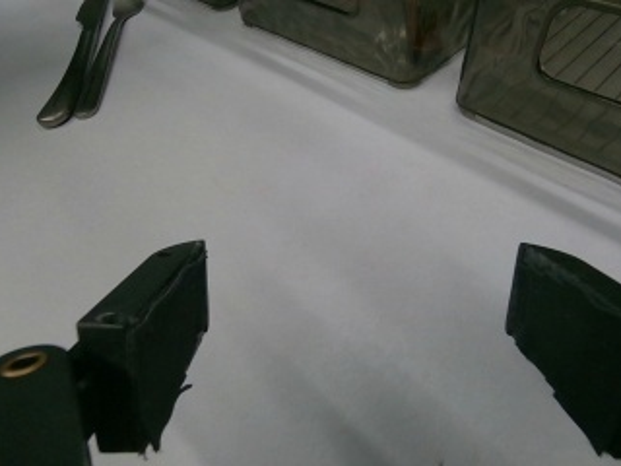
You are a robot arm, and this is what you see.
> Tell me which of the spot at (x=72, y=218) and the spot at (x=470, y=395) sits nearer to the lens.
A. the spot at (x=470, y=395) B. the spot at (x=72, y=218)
A
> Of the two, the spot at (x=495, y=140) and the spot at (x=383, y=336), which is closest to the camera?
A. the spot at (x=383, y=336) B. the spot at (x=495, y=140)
A
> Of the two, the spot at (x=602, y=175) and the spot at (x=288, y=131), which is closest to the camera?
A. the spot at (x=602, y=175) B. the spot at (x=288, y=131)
A
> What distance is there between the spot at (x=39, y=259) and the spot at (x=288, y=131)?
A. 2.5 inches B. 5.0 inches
B
